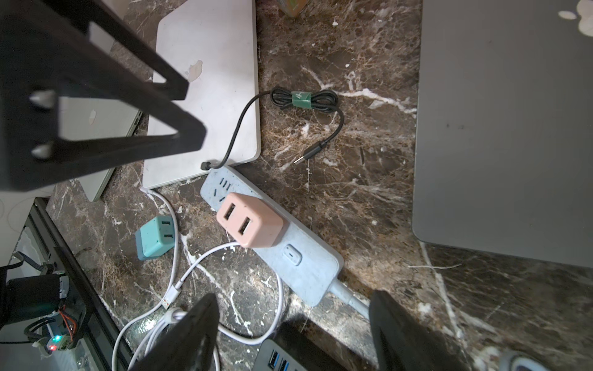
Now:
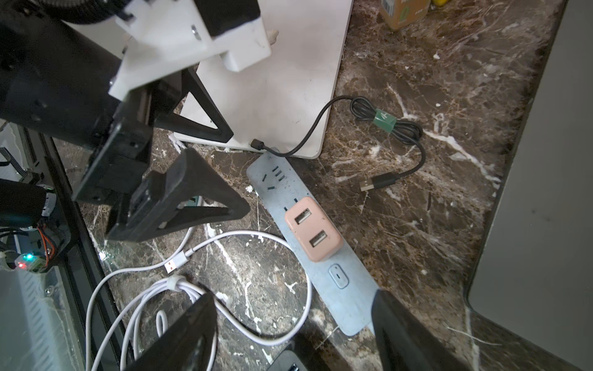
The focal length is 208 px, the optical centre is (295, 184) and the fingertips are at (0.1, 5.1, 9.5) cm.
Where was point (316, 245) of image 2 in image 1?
[245, 232]
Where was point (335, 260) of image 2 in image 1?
[287, 241]
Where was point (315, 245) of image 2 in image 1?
[244, 233]
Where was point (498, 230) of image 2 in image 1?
[422, 155]
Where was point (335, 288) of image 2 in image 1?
[292, 267]
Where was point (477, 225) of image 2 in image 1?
[408, 159]
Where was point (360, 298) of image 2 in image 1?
[315, 268]
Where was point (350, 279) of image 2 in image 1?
[302, 254]
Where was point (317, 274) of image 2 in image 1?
[275, 259]
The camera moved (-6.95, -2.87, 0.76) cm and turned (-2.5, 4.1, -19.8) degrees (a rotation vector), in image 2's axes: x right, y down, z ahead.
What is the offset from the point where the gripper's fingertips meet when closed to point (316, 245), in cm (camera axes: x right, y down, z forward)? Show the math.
In image 1: (245, 232)
Lens distortion: small
Without the rotation = (245, 232) rotated by (2.5, -4.1, 19.8) degrees = (218, 201)
Parallax in x = 218 − 316 = -98 px
Pixels from centre = 218 − 295 = -77 px
Depth = (focal length × move right − pixels from centre × move ahead) ÷ parallax = (208 × (-6.95) − (-77) × 0.76) ÷ (-98) = (-1445.6 − (-58.52)) ÷ (-98) = -1387.08 ÷ (-98) = 14.2 cm
Right of the camera ≈ 1.5 cm
Down from the camera ≈ 3.9 cm
From the fingertips = (right, down, depth) − fingertips = (1.5, 3.9, 14.2) − (0.1, 5.1, 9.5) = (1.4, -1.2, 4.7) cm
Between the fingers? no
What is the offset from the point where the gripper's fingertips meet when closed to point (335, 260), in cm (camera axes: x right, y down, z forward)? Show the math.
In image 1: (287, 241)
Lens distortion: small
Without the rotation = (287, 241) rotated by (2.5, -4.1, 19.8) degrees = (255, 223)
Parallax in x = 255 − 335 = -80 px
Pixels from centre = 255 − 295 = -40 px
Depth = (focal length × move right − pixels from centre × move ahead) ÷ parallax = (208 × (-6.95) − (-40) × 0.76) ÷ (-80) = (-1445.6 − (-30.4)) ÷ (-80) = -1415.2 ÷ (-80) = 17.7 cm
Right of the camera ≈ 3.5 cm
Down from the camera ≈ 6.1 cm
From the fingertips = (right, down, depth) − fingertips = (3.5, 6.1, 17.7) − (0.1, 5.1, 9.5) = (3.4, 1.0, 8.2) cm
Between the fingers? no
